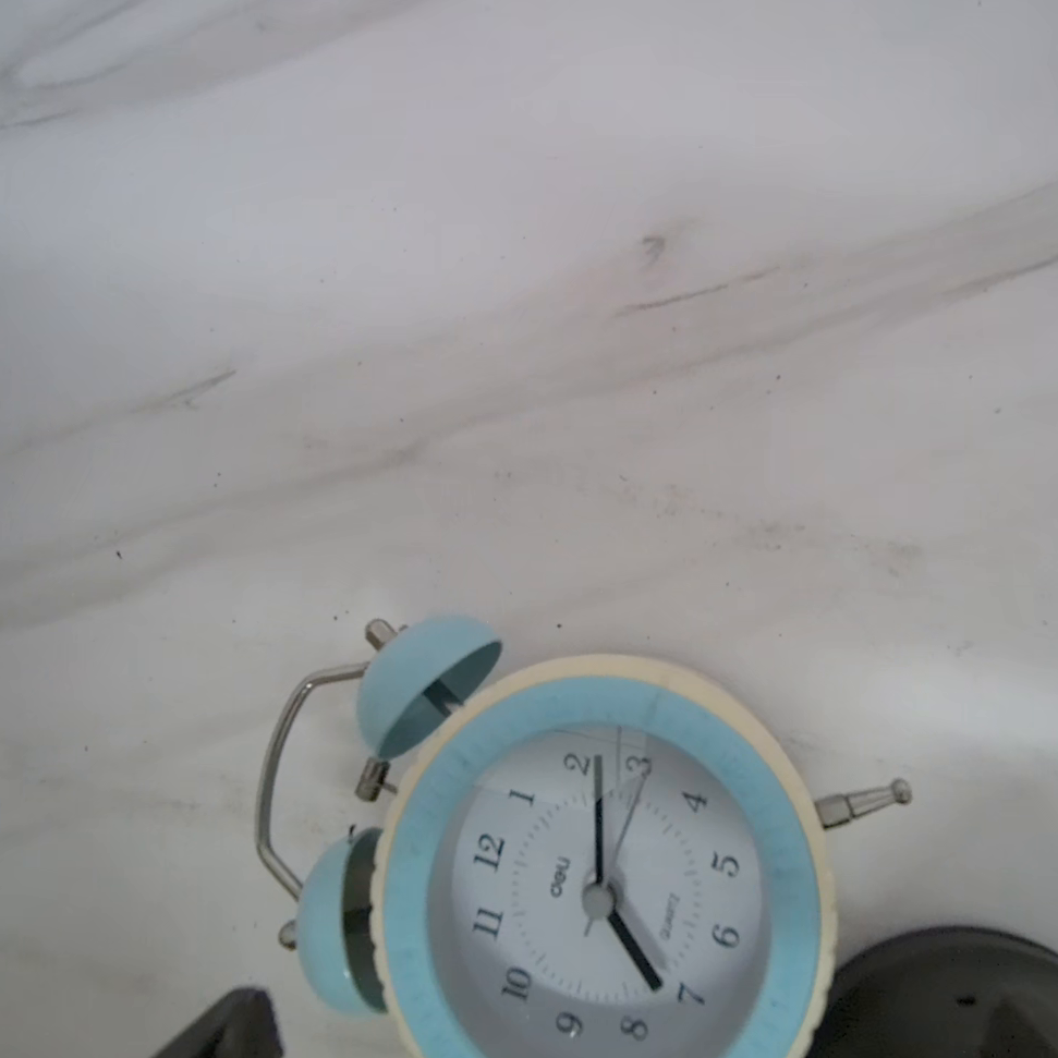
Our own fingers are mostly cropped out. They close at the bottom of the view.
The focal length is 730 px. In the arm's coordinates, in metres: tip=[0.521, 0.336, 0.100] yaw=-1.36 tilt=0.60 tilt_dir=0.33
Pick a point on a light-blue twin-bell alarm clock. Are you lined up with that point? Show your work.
Light-blue twin-bell alarm clock: at (602, 902)
Going straight down, the gripper lands at: (644, 972)
Gap right in the image ≈ -0.008 m
Gap up in the image ≈ 0.010 m
Image right, in the arm's axes = (cos(yaw), sin(yaw)) = (cos(-1.36), sin(-1.36)) = (0.209, -0.978)
Image up, in the arm's axes = (-sin(yaw), cos(yaw)) = (0.978, 0.209)
Move = gap right × image right + gap up × image up = -0.008 × (0.209, -0.978) + 0.010 × (0.978, 0.209) = (0.008, 0.010) m
Goal = tip + move = (0.521, 0.336) + (0.008, 0.010) = (0.529, 0.346) m
Distance to move = √(0.008² + 0.010²) = 0.013 m
Lined up (within 0.02 m)? 0.013 < 0.02, so yes
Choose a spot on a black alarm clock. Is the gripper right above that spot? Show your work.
Black alarm clock: at (917, 1049)
Going straight down, the gripper lands at: (644, 972)
Gap right in the image ≈ 0.049 m
Gap up in the image ≈ -0.017 m
Image right, in the arm's axes = (cos(yaw), sin(yaw)) = (cos(-1.36), sin(-1.36)) = (0.209, -0.978)
Image up, in the arm's axes = (-sin(yaw), cos(yaw)) = (0.978, 0.209)
Move = gap right × image right + gap up × image up = 0.049 × (0.209, -0.978) + (-0.017) × (0.978, 0.209) = (-0.006, -0.051) m
Goal = tip + move = (0.521, 0.336) + (-0.006, -0.051) = (0.515, 0.285) m
Distance to move = √((-0.006)² + (-0.051)²) = 0.051 m
Lined up (within 0.02 m)? 0.051 ≥ 0.02, so no
